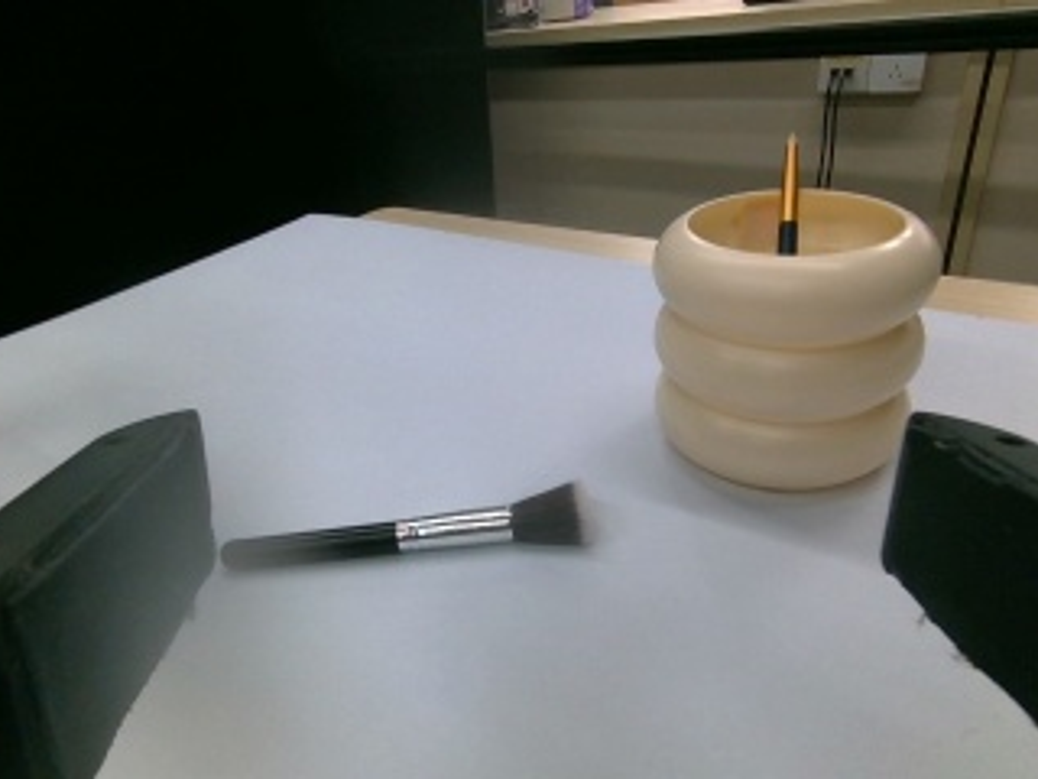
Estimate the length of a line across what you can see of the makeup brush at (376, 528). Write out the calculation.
Actual size: about 15.1 cm
Endpoints: (230, 539), (579, 513)
Apparent size = sqrt((579 - 230)^2 + (539 - 513)^2) = 350 px
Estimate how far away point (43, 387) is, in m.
0.456
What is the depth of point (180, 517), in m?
0.079
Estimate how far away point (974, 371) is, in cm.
34.2
